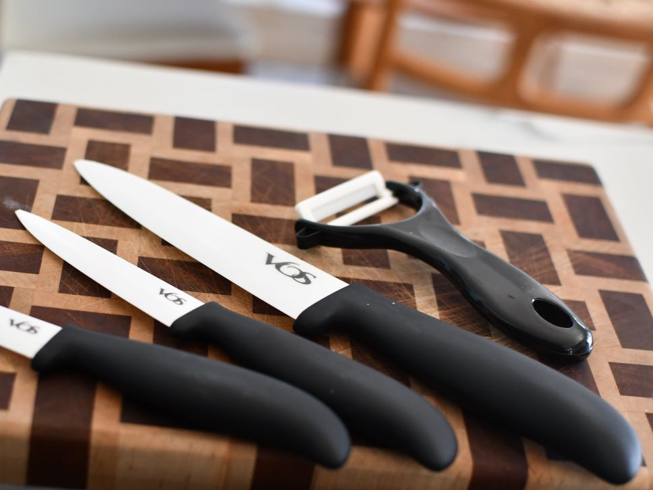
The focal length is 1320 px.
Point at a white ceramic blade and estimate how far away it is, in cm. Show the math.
Position in the image: (215, 239)
Edge pixels: (74, 162), (322, 297)
Size in the image = sqrt((322 - 74)**2 + (297 - 162)**2) = 282 px
Actual size ~ 11.7 cm
Distance = focal length * actual size / size in the image = 1320 * 11.7 / 282 = 54.8 cm
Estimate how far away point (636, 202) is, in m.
0.662
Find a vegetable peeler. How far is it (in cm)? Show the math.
Position in the image: (448, 258)
Edge pixels: (322, 193), (591, 343)
Size in the image = sqrt((591 - 322)**2 + (343 - 193)**2) = 308 px
Actual size ~ 12.7 cm
Distance = focal length * actual size / size in the image = 1320 * 12.7 / 308 = 54.4 cm
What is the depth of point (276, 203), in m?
0.590
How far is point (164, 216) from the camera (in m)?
0.556
